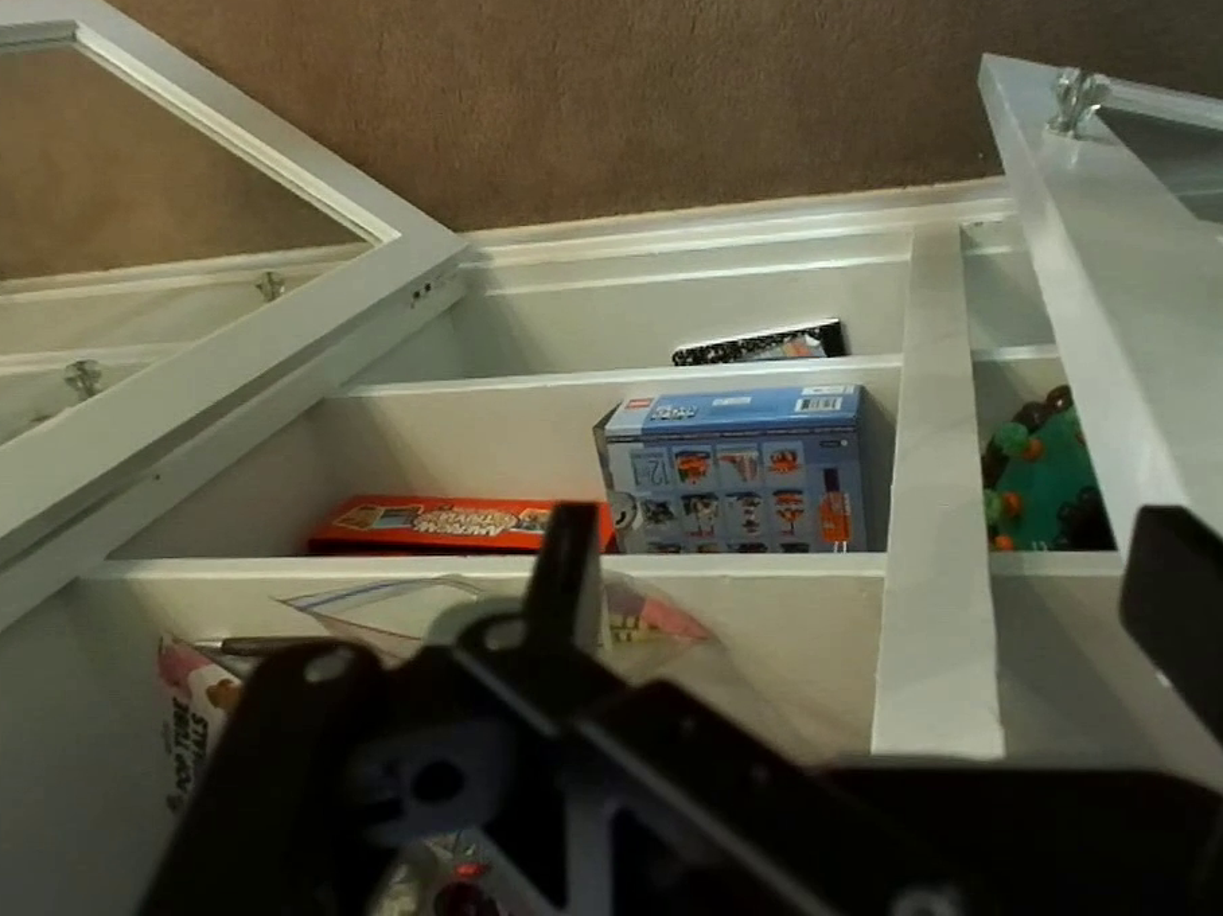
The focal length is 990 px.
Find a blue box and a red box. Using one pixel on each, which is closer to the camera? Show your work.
Blue box: at (731, 467), depth ≈ 74.0 cm
Red box: at (378, 523), depth ≈ 85.9 cm
Compare the depths: 74.0 < 85.9
Closer: blue box
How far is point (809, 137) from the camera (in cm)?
107.8
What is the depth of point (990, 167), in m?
1.05
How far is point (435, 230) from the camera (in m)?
1.10
